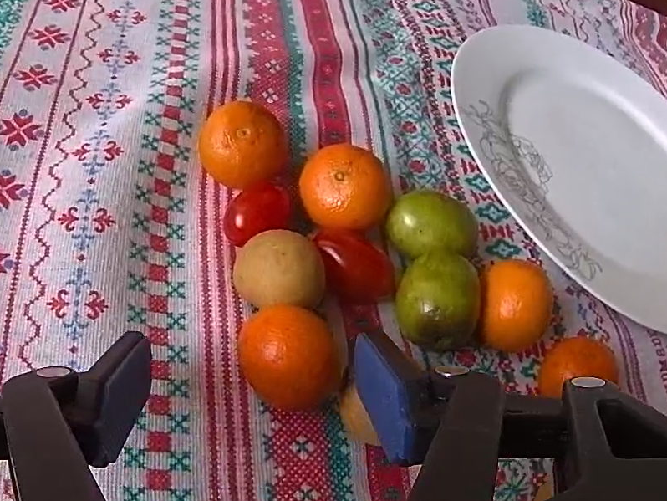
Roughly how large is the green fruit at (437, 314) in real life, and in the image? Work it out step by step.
Real size ≈ 3.3 cm
Edges: (437, 252), (437, 350)
Size in pixels = 350 − 252 = 98 px
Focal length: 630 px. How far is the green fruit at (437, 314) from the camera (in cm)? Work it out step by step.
Depth = focal length × real size / size in pixels = 630 × 3.3 / 98 = 21.2 cm
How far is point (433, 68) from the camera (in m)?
0.302
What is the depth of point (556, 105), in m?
0.314
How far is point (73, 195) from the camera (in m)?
0.204
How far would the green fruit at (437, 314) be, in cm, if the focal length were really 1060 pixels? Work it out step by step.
Depth = focal length × real size / size in pixels = 1060 × 3.3 / 98 = 35.7 cm
